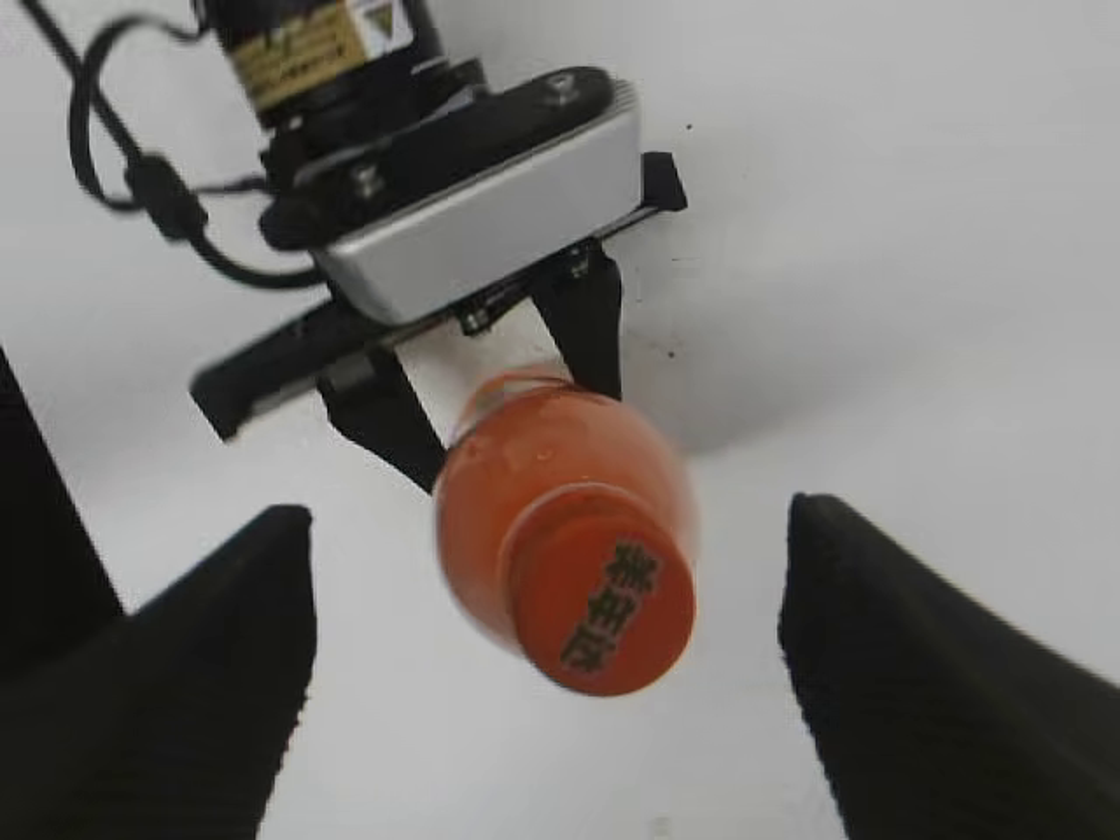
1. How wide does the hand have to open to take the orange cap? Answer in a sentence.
It's about 2.8 cm across.
